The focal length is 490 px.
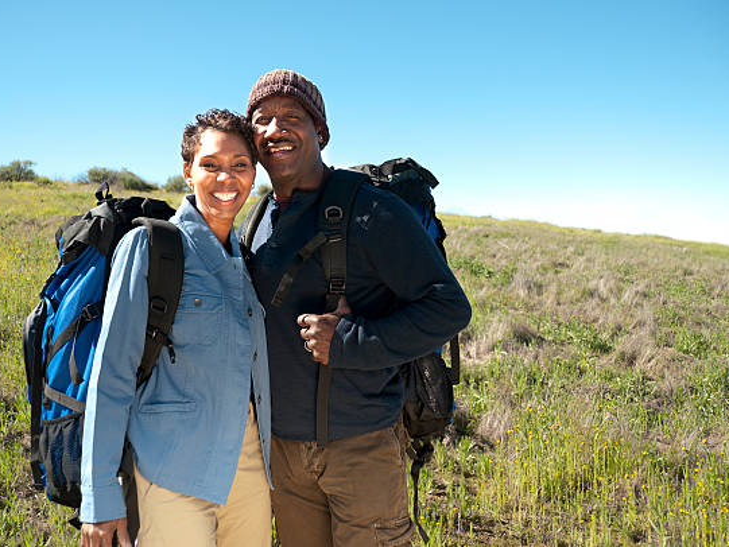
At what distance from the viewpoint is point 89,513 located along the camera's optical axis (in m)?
1.62

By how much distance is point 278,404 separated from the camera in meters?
2.21

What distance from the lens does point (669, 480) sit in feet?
13.3

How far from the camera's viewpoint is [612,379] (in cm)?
627

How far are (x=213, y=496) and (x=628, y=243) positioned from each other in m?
29.2

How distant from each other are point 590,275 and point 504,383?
27.2 ft

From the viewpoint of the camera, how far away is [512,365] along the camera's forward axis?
20.2 feet

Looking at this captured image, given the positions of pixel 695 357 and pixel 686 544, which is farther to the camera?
pixel 695 357

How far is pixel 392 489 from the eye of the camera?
2203mm

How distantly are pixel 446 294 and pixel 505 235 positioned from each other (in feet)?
63.9

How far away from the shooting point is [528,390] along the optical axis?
221 inches

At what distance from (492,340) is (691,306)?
19.6ft

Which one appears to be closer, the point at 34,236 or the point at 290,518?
the point at 290,518

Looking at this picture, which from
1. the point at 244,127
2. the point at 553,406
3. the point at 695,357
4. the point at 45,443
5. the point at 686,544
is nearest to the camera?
the point at 45,443

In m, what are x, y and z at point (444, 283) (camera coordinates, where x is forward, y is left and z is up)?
(2.07, -0.34, -0.04)

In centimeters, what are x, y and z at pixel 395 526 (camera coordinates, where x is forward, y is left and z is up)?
(218, -14, -113)

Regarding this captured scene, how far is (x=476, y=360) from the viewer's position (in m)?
6.57

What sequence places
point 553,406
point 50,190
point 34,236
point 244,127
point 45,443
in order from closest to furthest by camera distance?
point 45,443
point 244,127
point 553,406
point 34,236
point 50,190

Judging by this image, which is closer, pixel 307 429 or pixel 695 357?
pixel 307 429

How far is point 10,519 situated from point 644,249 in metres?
24.0

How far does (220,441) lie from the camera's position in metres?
1.85

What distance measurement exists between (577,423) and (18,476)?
4.71 metres

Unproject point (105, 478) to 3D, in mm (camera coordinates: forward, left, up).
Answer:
(1647, 894, -709)
